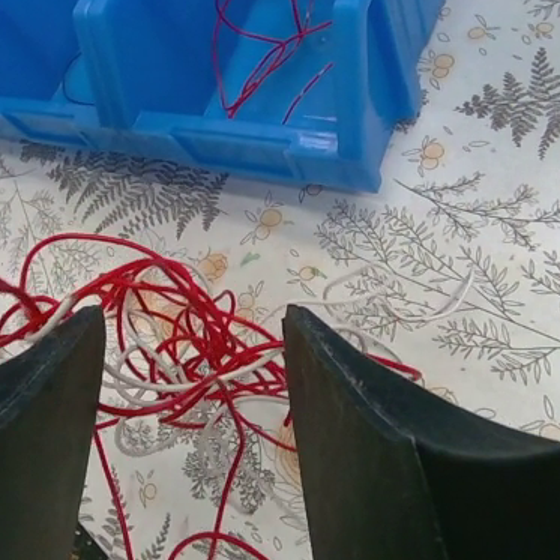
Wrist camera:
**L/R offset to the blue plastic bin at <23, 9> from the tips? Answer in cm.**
13.2 left

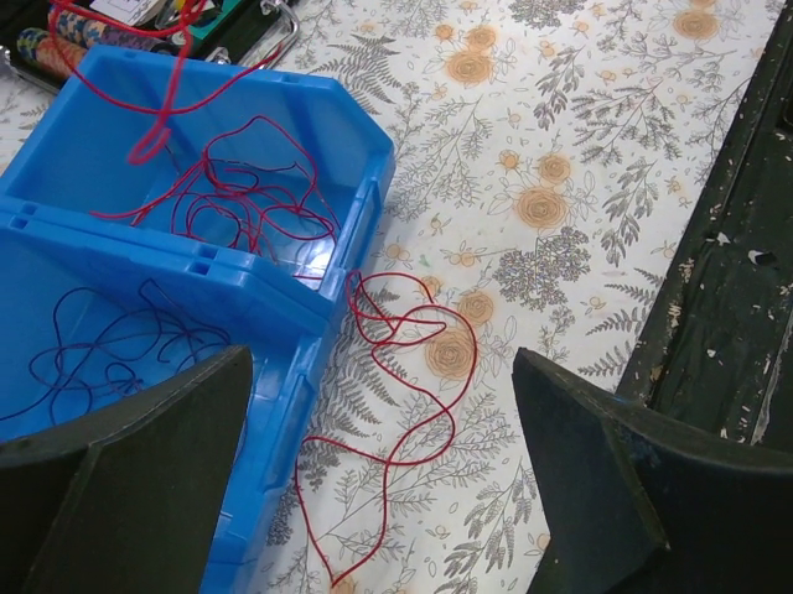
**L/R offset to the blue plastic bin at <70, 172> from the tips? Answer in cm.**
23.9 left

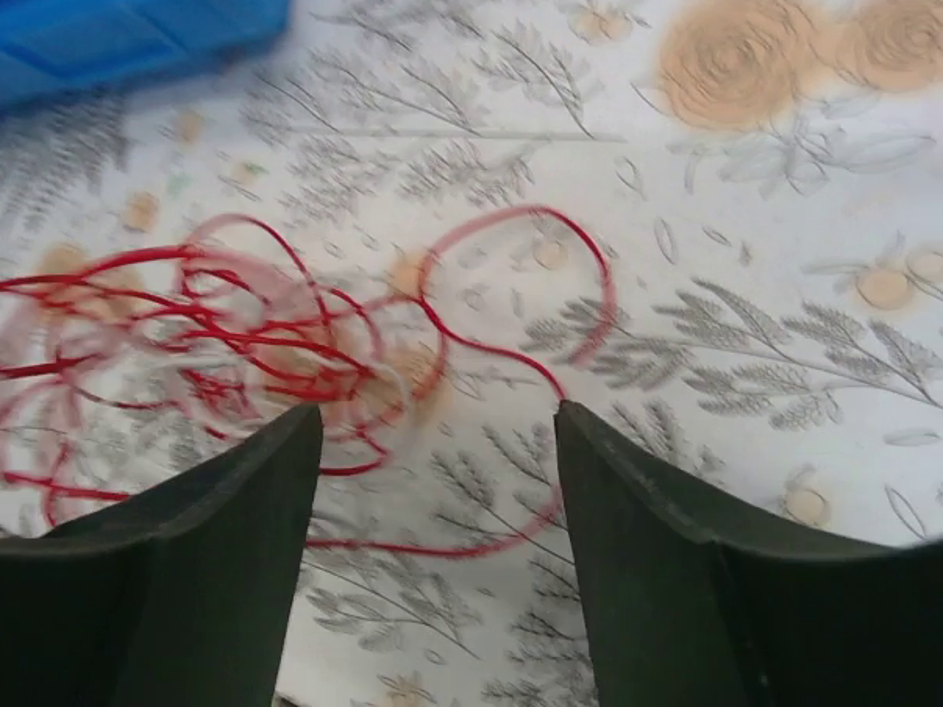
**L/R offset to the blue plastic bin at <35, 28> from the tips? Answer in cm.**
15.1 left

